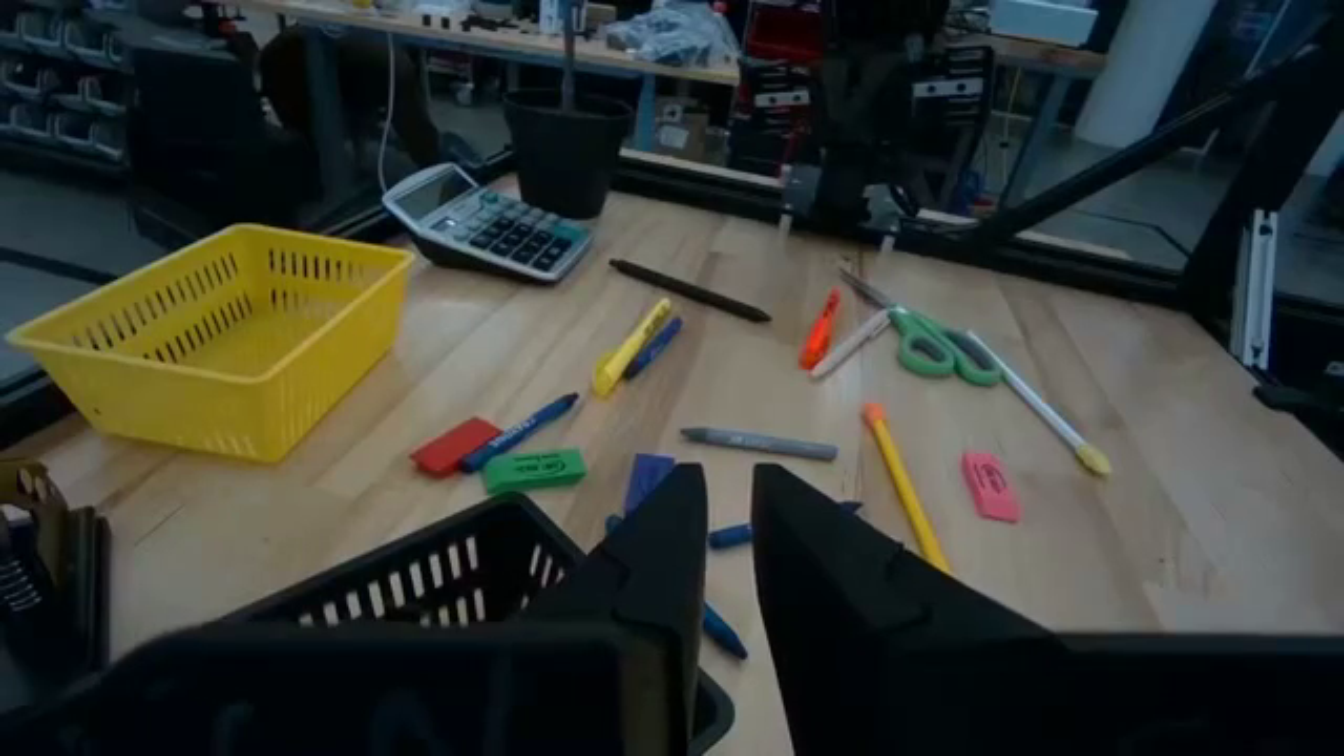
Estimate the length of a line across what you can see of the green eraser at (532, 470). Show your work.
Actual size ≈ 4.8 cm
Opposite edges: (483, 475), (584, 466)
Size in pixels = √((584 − 483)² + (475 − 466)²) = 101 px
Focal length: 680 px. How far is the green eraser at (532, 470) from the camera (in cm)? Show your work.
Depth = focal length × actual size ÷ size in pixels = 680 × 4.8 ÷ 101 = 32.3 cm
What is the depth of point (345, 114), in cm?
213.8
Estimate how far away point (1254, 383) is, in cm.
55.9
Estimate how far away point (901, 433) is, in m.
0.417
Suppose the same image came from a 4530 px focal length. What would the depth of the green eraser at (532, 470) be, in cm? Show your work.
Depth = focal length × actual size ÷ size in pixels = 4530 × 4.8 ÷ 101 = 215.3 cm
